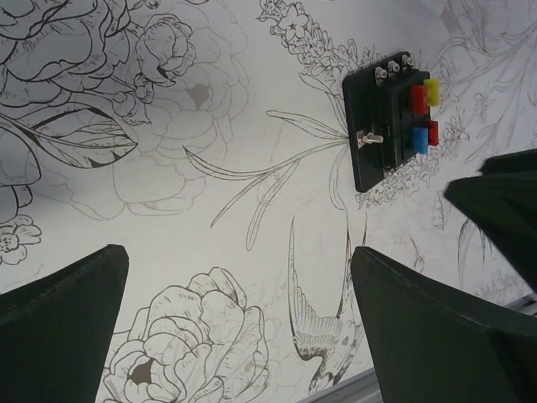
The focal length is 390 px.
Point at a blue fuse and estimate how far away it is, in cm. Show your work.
Position in the image: (419, 134)
Edges: (421, 127), (421, 153)
Apparent size = 153 - 127 = 26 px
True size ~ 1.9 cm
Depth = focal length * true size / apparent size = 390 * 1.9 / 26 = 28.5 cm
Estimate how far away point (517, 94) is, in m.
0.419
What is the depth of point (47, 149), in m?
0.162
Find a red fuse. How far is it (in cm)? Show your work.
Position in the image: (419, 90)
Edges: (420, 85), (420, 114)
Apparent size = 114 - 85 = 29 px
True size ~ 1.9 cm
Depth = focal length * true size / apparent size = 390 * 1.9 / 29 = 25.6 cm
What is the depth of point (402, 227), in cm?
34.3
